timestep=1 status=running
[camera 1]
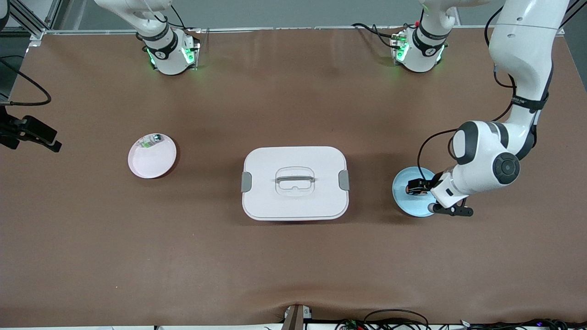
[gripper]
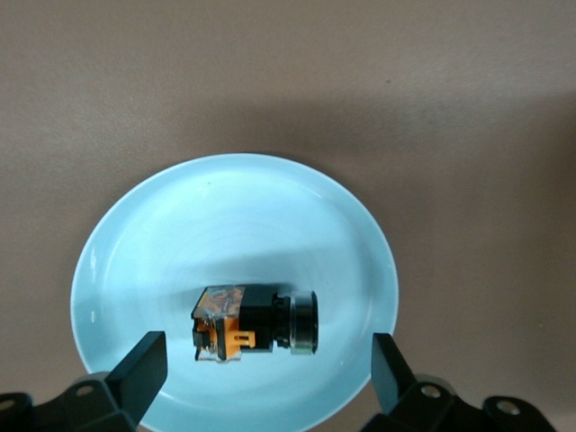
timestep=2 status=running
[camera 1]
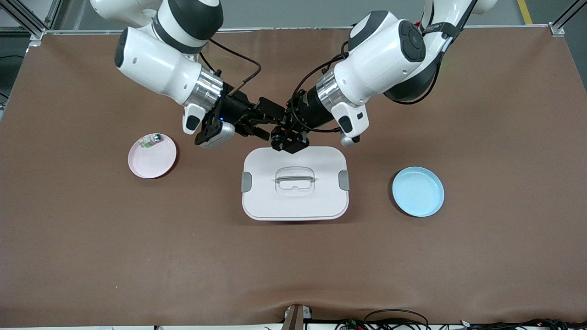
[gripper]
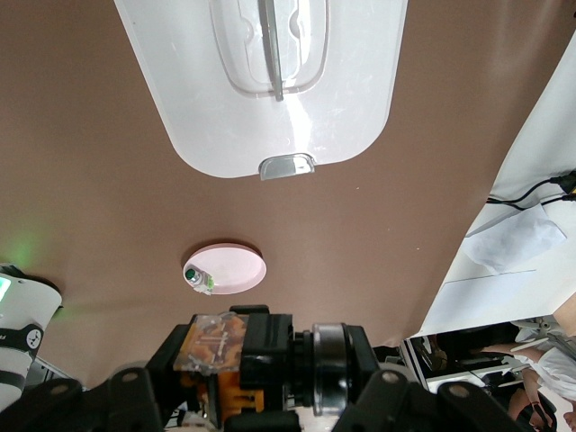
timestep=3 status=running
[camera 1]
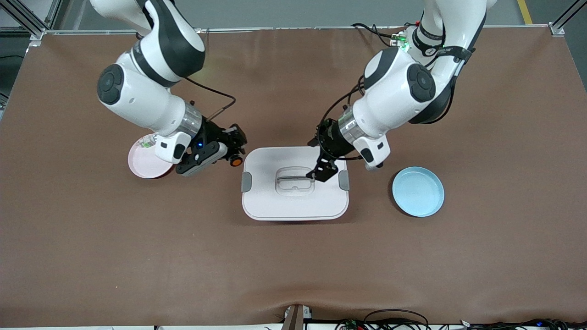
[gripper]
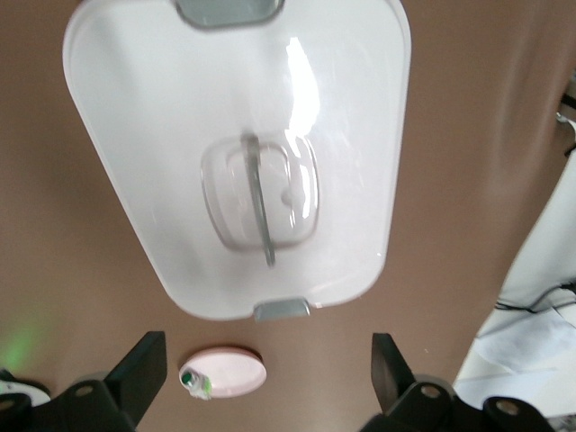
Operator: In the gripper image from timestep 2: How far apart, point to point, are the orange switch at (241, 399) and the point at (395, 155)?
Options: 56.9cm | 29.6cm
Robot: 56.9cm
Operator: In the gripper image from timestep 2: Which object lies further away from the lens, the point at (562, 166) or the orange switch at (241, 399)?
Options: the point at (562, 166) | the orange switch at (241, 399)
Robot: the point at (562, 166)
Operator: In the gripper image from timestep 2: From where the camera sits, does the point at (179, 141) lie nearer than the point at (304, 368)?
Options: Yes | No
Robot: No
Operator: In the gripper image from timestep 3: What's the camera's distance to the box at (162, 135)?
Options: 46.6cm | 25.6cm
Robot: 25.6cm
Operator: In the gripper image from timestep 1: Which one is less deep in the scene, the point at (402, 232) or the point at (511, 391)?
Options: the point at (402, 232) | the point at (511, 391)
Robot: the point at (402, 232)
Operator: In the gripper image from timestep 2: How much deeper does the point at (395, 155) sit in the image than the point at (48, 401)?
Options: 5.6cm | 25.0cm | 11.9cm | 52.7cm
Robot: 52.7cm
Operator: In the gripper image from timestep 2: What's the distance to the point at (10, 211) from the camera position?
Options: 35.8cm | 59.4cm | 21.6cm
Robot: 59.4cm
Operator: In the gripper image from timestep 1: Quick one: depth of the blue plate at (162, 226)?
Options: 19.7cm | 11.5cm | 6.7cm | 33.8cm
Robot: 19.7cm
